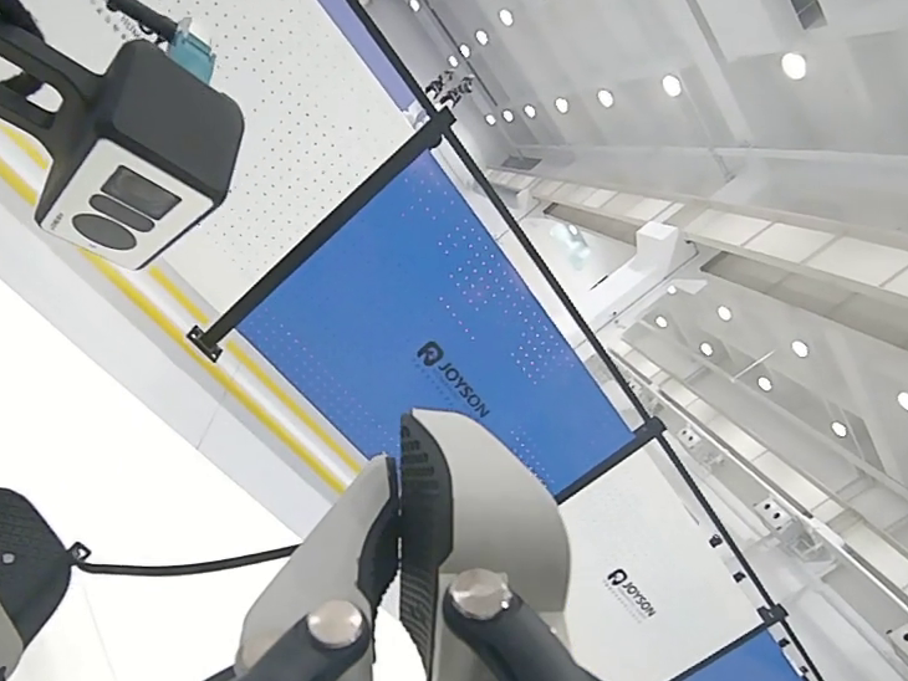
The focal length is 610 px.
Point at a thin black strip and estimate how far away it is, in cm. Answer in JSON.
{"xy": [426, 138], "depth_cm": 149.4}
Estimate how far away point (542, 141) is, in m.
6.71
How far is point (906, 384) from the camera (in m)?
4.29
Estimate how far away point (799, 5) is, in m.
3.65
